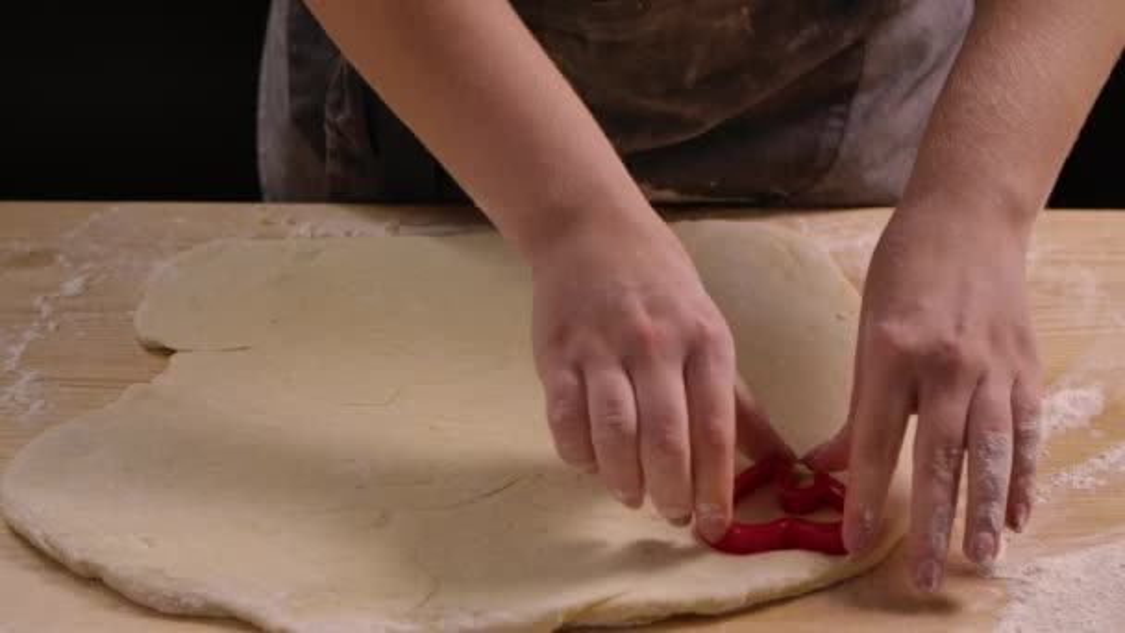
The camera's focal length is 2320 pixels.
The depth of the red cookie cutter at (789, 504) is 109.4 cm.
